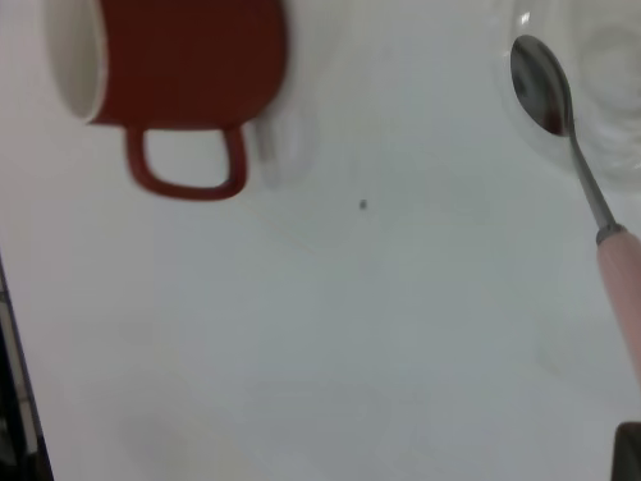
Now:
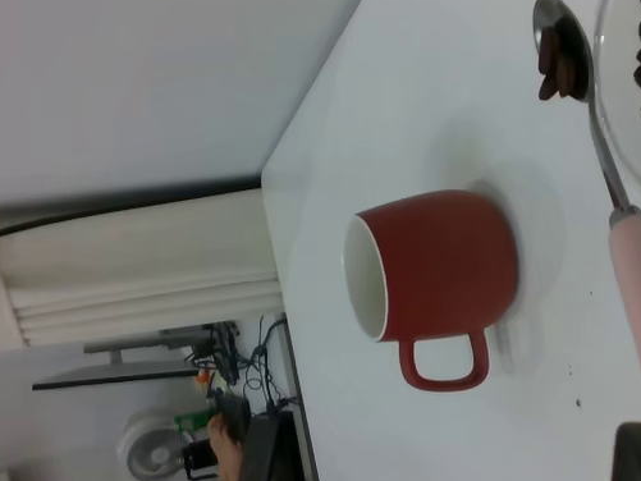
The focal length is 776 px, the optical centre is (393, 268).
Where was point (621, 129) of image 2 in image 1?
out of view
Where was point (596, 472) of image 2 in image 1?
[381, 287]
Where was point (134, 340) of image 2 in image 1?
out of view
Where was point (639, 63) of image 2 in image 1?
out of view
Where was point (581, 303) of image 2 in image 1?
[373, 68]
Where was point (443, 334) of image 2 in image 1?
[185, 126]
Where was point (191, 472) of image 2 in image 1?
out of view
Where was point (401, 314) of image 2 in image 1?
[127, 74]
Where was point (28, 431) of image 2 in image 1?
out of view
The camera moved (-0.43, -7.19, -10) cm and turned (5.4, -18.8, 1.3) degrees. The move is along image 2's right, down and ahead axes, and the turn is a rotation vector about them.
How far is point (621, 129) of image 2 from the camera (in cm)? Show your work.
In image 1: out of view, so can't triangulate
Estimated depth ~ 24.4 cm
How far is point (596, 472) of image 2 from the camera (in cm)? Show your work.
In image 1: (381, 287)
Lens distortion: small
Without the rotation = (381, 287) rotated by (-5.4, 18.8, -1.3) degrees = (646, 361)
Parallax in y = 361 - 472 = -111 px
Pixels from centre = 361 - 268 = 93 px
Depth = (focal length * move down - pixels from centre * move ahead) / parallax = (776 * (-7.19) - 93 * (-10)) / (-111) = (-5579.44 - (-930)) / (-111) = -4649.44 / (-111) = 41.9 cm
